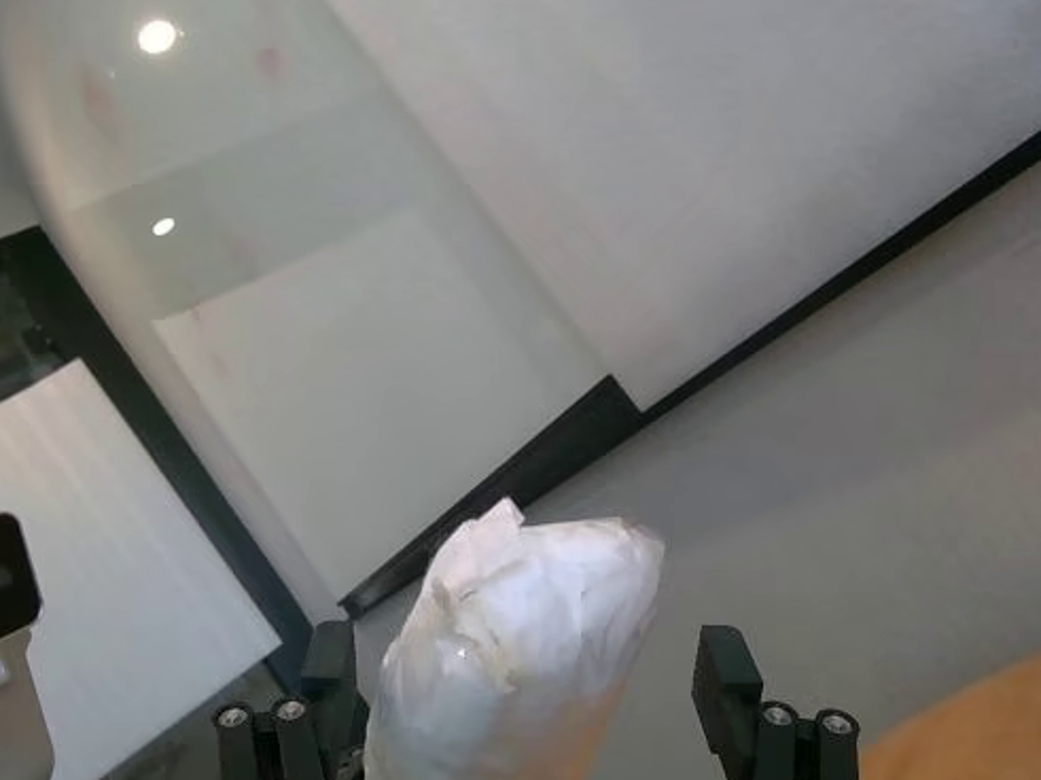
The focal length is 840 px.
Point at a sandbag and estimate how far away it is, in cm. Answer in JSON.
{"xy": [516, 636], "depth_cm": 14.0}
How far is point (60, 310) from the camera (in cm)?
247.0
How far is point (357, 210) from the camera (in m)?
0.96
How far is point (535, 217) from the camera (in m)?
0.69
